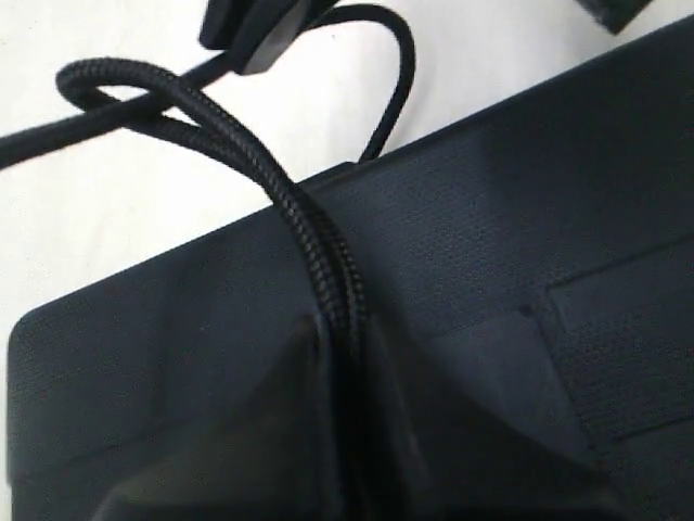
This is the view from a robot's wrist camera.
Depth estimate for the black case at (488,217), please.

It's about 153 millimetres away.

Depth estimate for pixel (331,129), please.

It's about 269 millimetres away.

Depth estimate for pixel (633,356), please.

It's about 129 millimetres away.

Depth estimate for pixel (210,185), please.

It's about 289 millimetres away.

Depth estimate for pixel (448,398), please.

It's about 81 millimetres away.

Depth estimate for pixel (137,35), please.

It's about 359 millimetres away.

